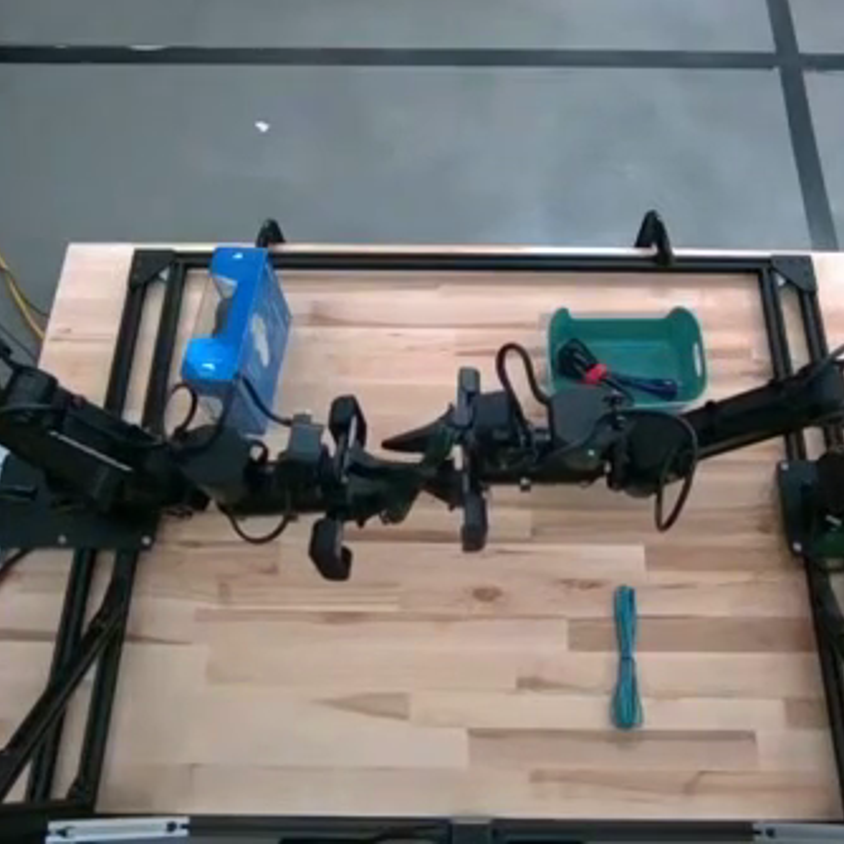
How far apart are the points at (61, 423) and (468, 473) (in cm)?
37.0
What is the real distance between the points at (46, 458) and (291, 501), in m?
0.27
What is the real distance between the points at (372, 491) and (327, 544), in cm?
7.4
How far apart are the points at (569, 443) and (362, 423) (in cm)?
26.3
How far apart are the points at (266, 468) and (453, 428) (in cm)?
19.2
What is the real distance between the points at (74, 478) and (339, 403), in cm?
30.7
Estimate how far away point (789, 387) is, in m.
0.70
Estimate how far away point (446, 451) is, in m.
0.81
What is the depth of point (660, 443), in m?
0.76
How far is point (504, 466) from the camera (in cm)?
72.5
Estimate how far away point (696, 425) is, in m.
0.75
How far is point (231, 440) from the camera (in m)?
0.74
